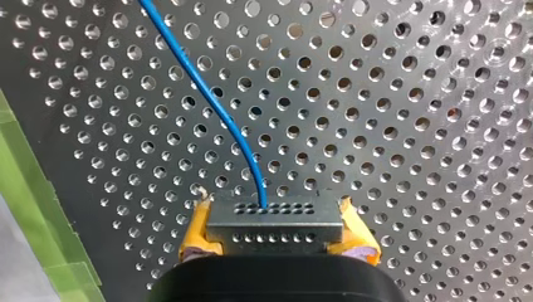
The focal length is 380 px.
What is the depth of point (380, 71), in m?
0.238
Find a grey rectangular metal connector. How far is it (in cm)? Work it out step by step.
Location: (293, 227)
Endpoints: (207, 223), (341, 221)
Apparent size = sqrt((341 - 207)**2 + (223 - 221)**2) = 134 px
Real size ~ 3.9 cm
Depth = focal length * real size / apparent size = 380 * 3.9 / 134 = 11.1 cm
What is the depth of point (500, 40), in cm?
22.4
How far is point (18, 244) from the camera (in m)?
0.306
